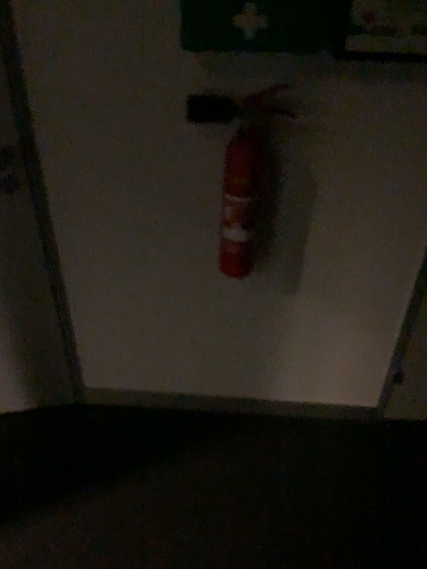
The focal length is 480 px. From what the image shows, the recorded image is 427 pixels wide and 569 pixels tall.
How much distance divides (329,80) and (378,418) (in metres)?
1.27

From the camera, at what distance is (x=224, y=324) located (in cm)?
167

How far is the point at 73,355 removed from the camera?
1778 mm

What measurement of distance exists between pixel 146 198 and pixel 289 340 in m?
0.71

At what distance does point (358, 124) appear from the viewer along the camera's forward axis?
4.13ft

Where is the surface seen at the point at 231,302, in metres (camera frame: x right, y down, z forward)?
(0.06, 0.08, 1.61)

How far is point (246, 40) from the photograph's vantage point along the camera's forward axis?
1056mm

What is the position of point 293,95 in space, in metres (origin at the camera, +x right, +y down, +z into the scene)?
(0.21, -0.47, 1.23)

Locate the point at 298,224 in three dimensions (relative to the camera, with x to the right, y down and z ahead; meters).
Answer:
(0.25, -0.16, 1.43)

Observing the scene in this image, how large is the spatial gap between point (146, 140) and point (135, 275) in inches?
17.9

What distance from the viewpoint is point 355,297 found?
1581 mm

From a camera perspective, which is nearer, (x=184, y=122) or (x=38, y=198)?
(x=184, y=122)

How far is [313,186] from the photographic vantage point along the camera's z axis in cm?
136

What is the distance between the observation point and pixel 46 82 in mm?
1233

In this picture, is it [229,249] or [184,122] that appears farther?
[229,249]

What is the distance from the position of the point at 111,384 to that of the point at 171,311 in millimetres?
444

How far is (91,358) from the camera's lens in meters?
1.79

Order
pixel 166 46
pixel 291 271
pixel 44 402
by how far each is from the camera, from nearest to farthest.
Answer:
pixel 166 46, pixel 291 271, pixel 44 402

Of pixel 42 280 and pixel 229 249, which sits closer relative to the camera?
pixel 229 249

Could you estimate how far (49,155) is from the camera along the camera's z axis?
4.40 feet

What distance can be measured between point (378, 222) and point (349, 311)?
339mm

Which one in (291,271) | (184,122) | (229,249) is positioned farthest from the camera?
(291,271)

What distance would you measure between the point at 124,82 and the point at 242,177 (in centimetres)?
38
